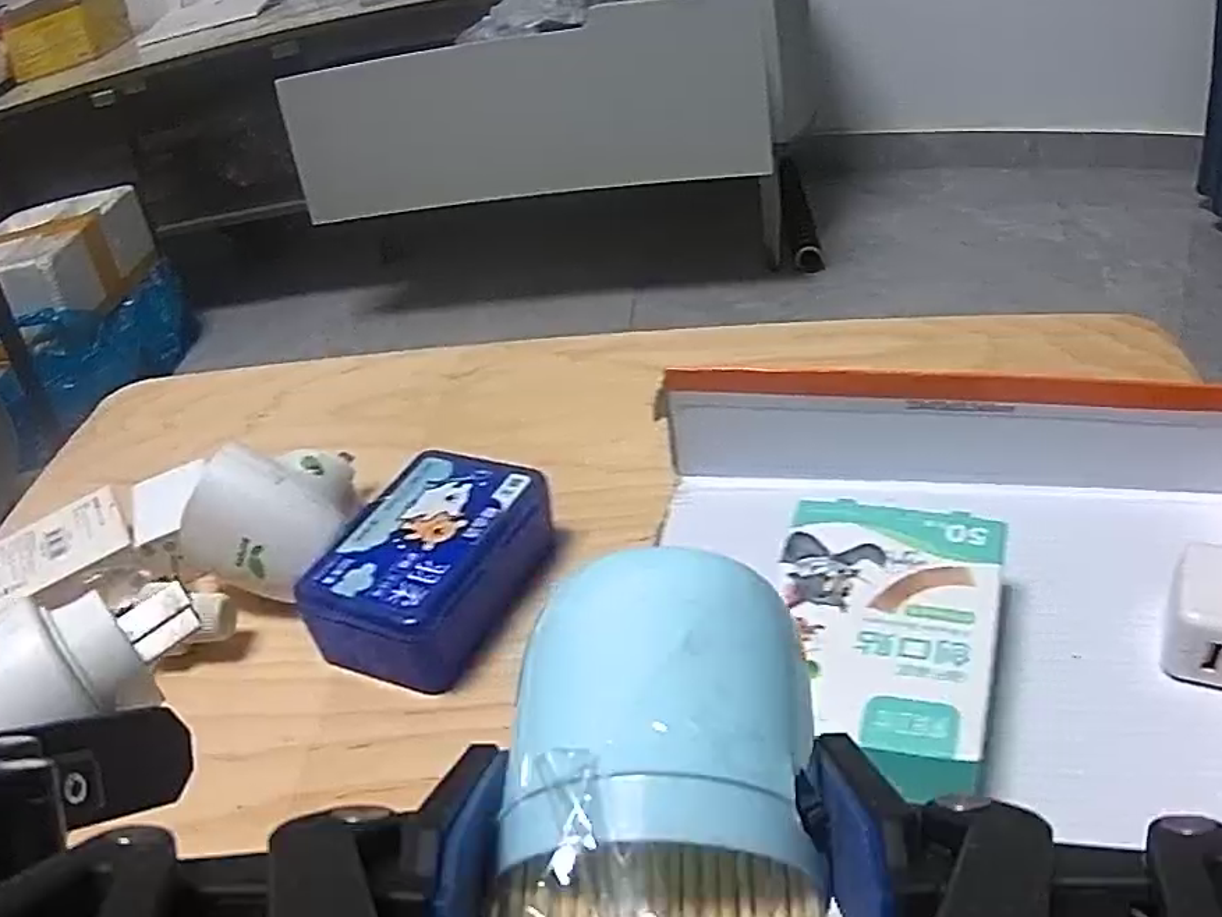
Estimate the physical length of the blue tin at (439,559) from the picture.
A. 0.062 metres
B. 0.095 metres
B

